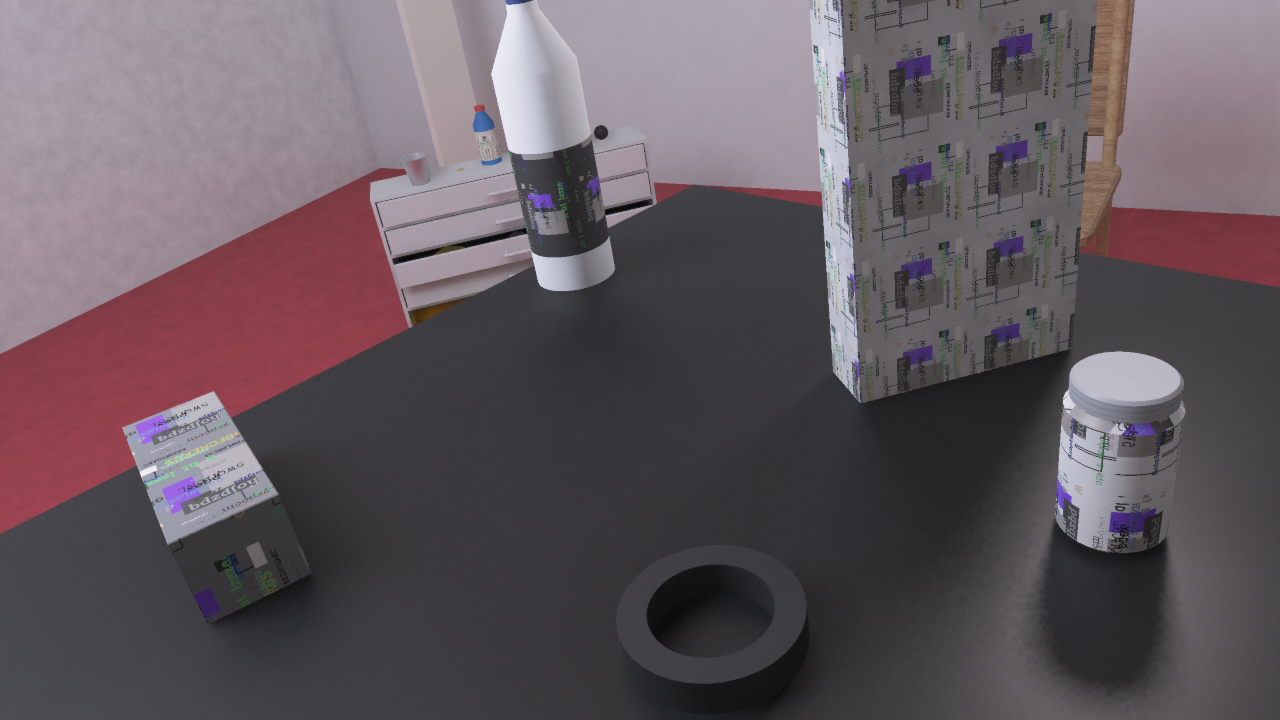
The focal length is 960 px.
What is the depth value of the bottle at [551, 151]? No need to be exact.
1.0 m.

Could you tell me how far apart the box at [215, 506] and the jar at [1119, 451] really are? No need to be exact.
I'd say 0.6 m.

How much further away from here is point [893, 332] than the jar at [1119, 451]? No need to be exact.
Point [893, 332] is 0.2 m farther back.

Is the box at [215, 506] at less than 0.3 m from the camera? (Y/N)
N

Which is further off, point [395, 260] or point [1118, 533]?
point [395, 260]

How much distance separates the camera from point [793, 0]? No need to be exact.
About 3.2 m.

